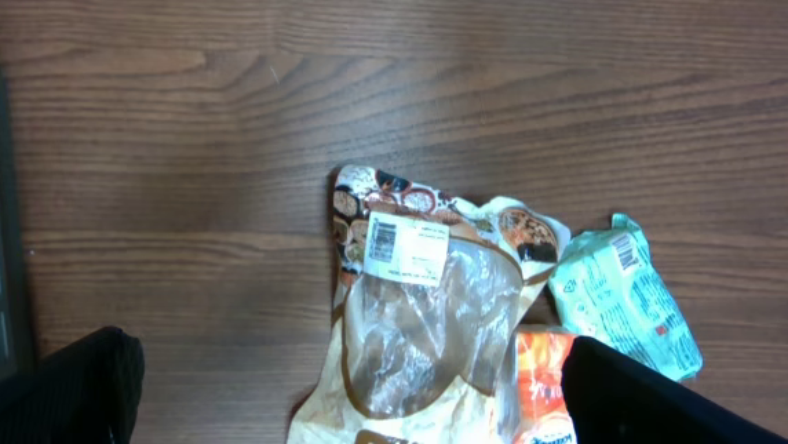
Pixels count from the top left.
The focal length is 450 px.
distance from fingertips to the snack bag @ (615, 304): 11.5 inches
the white barcode label @ (407, 241) left/right of gripper: Right
